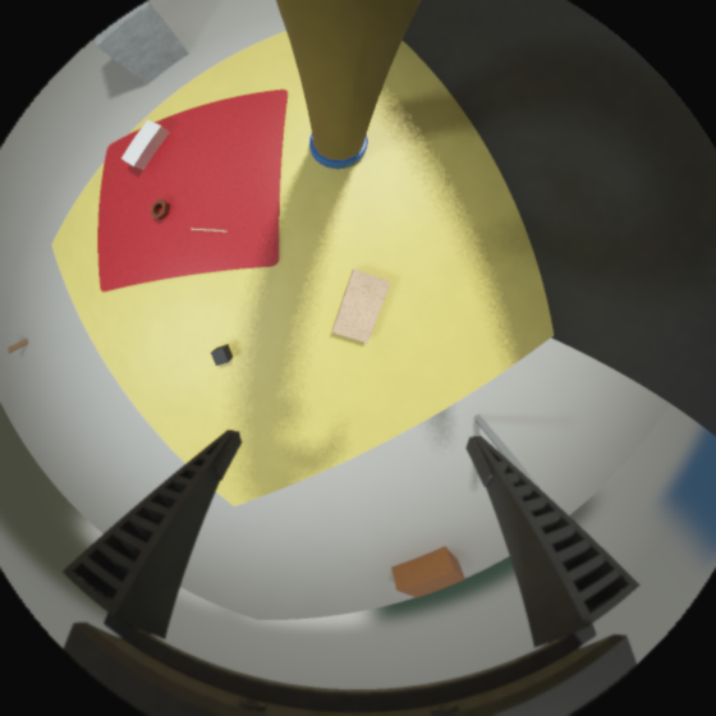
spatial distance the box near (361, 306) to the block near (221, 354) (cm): 24.2
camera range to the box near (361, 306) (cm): 38.3
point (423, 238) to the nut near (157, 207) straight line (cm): 46.5
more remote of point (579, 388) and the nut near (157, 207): point (579, 388)
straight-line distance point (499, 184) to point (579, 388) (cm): 186.4
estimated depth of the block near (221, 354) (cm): 38.6
